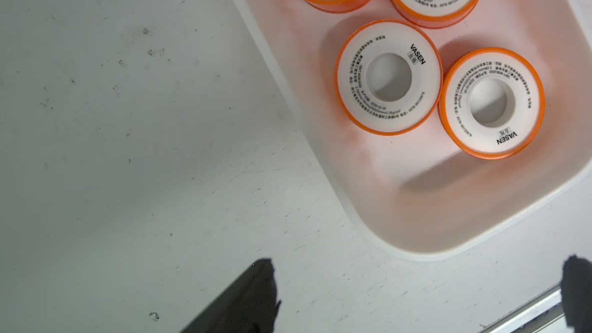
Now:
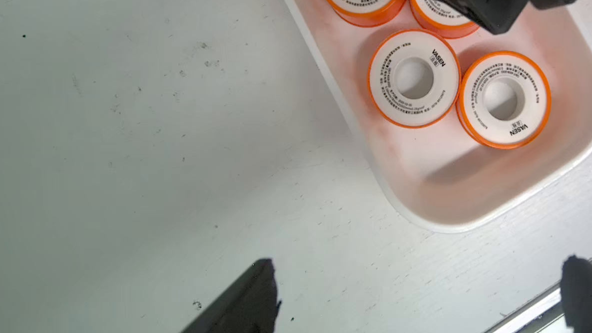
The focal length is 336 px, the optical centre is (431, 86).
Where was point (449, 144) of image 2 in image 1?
[429, 149]
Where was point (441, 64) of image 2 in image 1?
[420, 61]
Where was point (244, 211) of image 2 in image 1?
[201, 218]
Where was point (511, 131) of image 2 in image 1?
[498, 139]
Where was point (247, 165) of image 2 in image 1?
[203, 168]
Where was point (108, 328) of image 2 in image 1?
out of view
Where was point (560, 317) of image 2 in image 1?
[543, 328]
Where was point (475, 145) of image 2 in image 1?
[458, 150]
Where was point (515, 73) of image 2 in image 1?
[506, 73]
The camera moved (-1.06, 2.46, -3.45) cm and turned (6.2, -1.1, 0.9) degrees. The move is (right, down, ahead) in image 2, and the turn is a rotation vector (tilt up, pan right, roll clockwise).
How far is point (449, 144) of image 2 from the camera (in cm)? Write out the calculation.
Match in image 1: (429, 149)
Lens distortion: small
With the camera's turn undone = (429, 149) rotated by (-6.2, 1.1, -0.9) degrees = (437, 188)
Parallax in y = 188 - 144 = 44 px
Pixels from centre = 188 - 86 = 102 px
Depth = (focal length × move down - pixels from centre × move ahead) / parallax = (336 × 2.46 - 102 × (-3.45)) / 44 = (826.56 - (-351.9)) / 44 = 1178.46 / 44 = 26.8 cm
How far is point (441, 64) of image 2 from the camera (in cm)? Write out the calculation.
Match in image 1: (420, 61)
Lens distortion: small
With the camera's turn undone = (420, 61) rotated by (-6.2, 1.1, -0.9) degrees = (426, 98)
Parallax in y = 98 - 64 = 34 px
Pixels from centre = 98 - 86 = 12 px
Depth = (focal length × move down - pixels from centre × move ahead) / parallax = (336 × 2.46 - 12 × (-3.45)) / 34 = (826.56 - (-41.4)) / 34 = 867.96 / 34 = 25.5 cm
